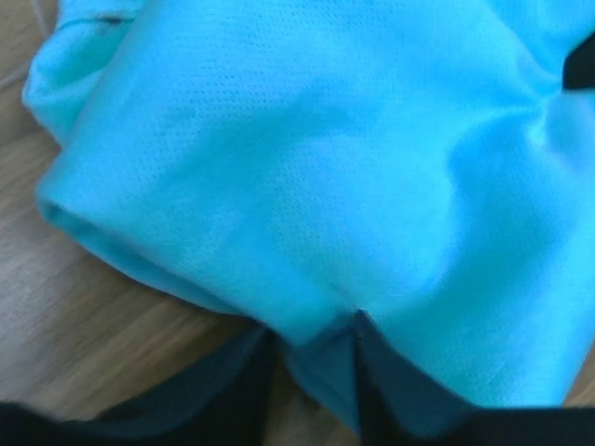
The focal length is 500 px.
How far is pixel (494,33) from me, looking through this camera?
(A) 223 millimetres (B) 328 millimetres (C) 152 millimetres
C
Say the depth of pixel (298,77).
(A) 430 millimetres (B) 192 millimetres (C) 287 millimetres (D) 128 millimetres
D
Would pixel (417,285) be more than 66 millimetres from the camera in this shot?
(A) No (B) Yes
B
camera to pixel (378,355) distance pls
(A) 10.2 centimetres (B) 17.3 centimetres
A
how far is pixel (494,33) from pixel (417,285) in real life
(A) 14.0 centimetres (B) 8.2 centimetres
B
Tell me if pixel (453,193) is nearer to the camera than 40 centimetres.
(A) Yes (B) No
A
